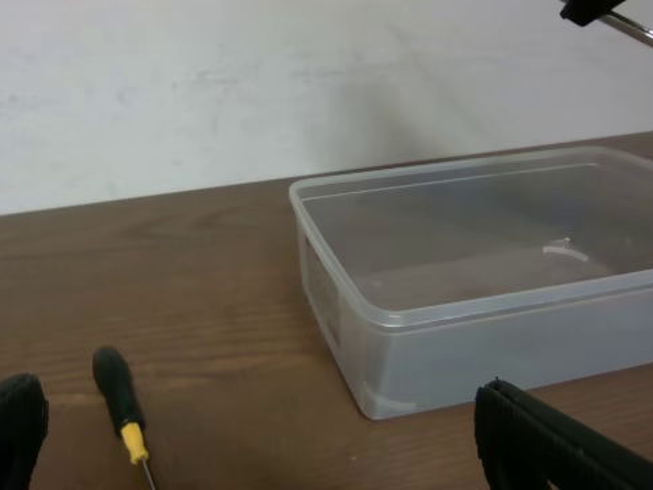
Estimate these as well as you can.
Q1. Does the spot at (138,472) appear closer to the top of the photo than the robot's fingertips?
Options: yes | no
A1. no

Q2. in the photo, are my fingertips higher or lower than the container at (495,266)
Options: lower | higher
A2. lower

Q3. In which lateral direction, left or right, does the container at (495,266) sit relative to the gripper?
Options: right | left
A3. right

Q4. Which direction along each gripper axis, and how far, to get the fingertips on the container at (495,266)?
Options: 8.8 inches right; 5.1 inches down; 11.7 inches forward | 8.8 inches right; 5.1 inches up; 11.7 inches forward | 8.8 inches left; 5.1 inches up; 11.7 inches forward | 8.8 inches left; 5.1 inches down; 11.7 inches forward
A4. 8.8 inches right; 5.1 inches down; 11.7 inches forward

